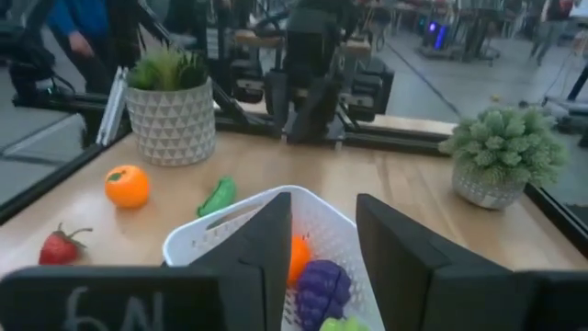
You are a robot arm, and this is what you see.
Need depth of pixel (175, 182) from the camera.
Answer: 45.2 centimeters
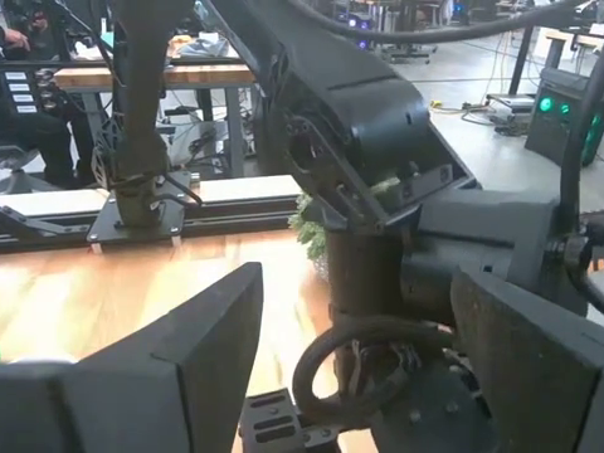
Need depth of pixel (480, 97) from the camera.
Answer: 435.4 centimeters
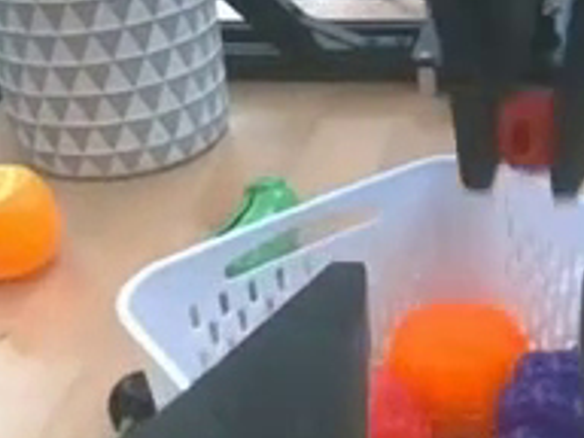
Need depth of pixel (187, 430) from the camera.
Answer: 7.0 centimeters
